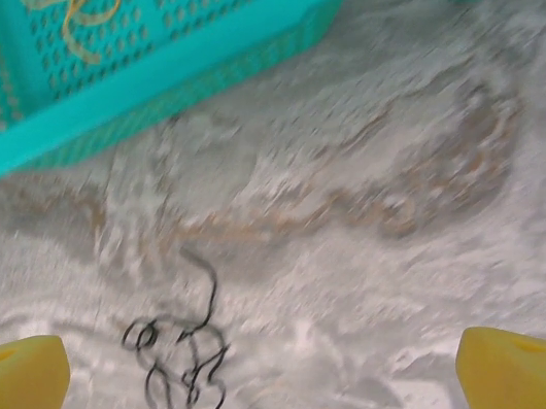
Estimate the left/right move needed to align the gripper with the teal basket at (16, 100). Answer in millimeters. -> Left by 156 mm
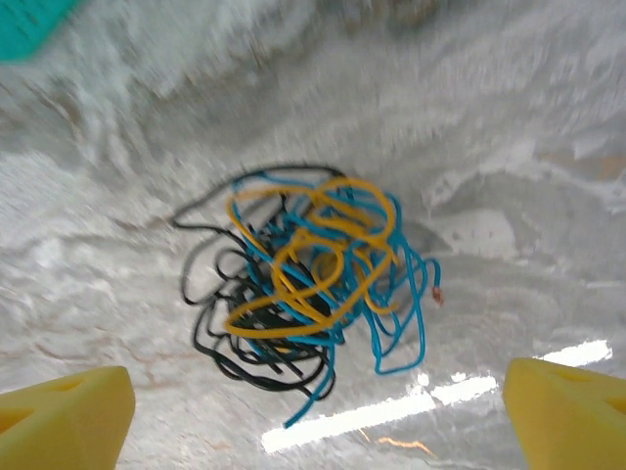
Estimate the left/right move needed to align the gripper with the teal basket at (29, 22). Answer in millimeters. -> Left by 140 mm
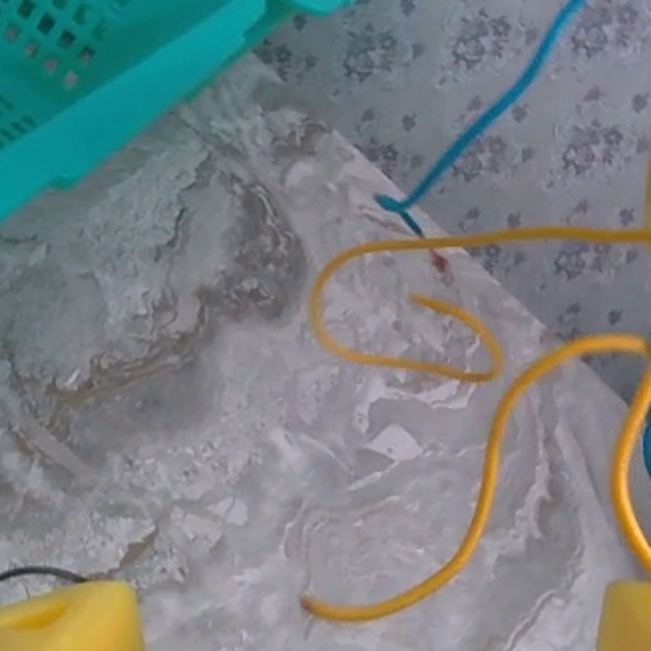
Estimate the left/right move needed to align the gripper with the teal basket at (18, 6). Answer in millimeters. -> Left by 156 mm
